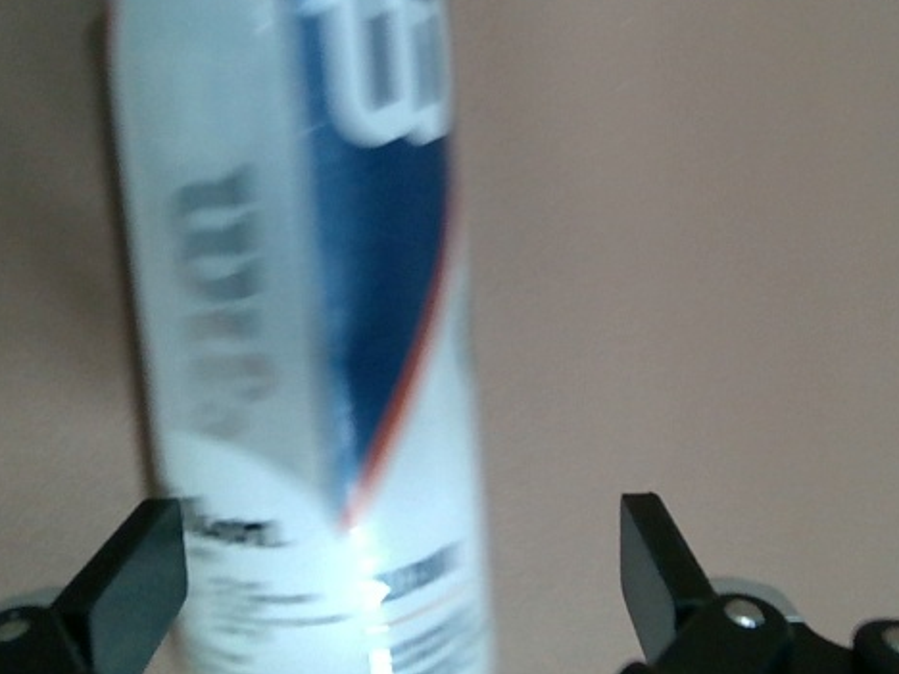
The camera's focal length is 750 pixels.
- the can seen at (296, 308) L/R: left
